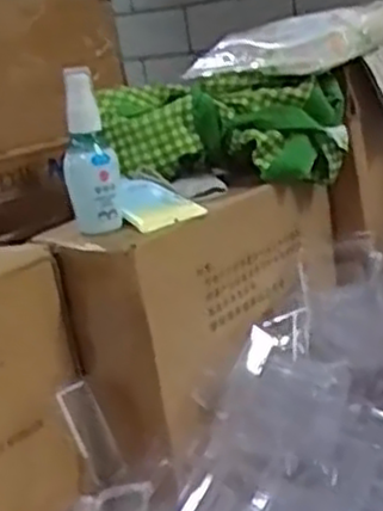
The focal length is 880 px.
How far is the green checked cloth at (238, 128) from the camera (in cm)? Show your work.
Opposite edges: (102, 130), (347, 130)
True span ≈ 20.9 cm
Apparent span = 347 − 102 = 245 px
Distance = focal length × true span / apparent span = 880 × 20.9 / 245 = 75.1 cm
